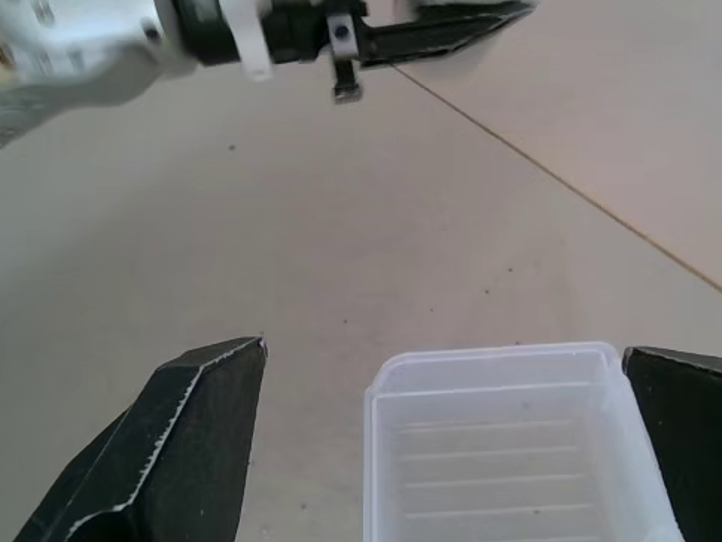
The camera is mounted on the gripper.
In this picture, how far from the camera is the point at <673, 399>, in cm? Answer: 8.5 centimetres
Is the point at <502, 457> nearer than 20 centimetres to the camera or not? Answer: no
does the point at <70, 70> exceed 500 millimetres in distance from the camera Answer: no
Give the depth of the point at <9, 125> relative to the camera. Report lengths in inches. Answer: 9.1 inches
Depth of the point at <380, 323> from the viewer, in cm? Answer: 30.9 centimetres
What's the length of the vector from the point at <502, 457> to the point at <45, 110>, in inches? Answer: 9.0 inches
